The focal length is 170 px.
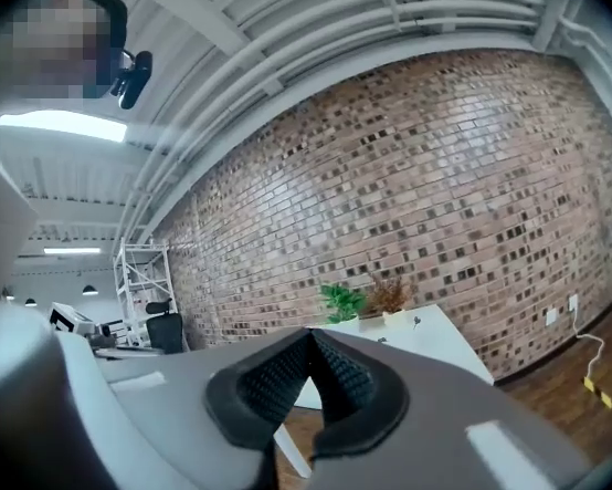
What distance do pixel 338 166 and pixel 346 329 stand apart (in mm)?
905

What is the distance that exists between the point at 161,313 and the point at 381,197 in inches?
90.81

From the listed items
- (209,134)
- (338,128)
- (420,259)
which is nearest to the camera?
(420,259)

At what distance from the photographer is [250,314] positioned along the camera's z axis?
4.166 ft

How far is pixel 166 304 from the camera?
4.647 ft

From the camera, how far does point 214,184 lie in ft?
4.85

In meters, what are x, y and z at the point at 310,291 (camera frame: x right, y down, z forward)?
(0.031, 0.295, 1.033)

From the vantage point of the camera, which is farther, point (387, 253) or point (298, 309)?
point (298, 309)

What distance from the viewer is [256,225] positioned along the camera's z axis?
4.020ft

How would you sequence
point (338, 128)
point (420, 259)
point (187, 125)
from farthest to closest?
point (187, 125) > point (338, 128) > point (420, 259)

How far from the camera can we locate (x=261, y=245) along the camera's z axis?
1.21 metres

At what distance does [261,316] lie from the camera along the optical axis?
1.22 m

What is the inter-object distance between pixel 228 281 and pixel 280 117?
1436 millimetres

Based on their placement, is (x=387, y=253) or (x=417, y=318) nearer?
(x=417, y=318)

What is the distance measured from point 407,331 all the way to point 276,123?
1.60 metres

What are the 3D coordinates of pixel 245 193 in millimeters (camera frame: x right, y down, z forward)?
(-487, -420, 1283)

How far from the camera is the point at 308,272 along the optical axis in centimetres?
103.9

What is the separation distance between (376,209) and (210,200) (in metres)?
1.49

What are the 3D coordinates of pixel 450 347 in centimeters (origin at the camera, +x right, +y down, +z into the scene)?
(46.3, 33.0, 37.6)

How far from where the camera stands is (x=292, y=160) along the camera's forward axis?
1.10 m

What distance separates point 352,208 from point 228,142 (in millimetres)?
1380

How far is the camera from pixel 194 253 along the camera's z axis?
63.93 inches
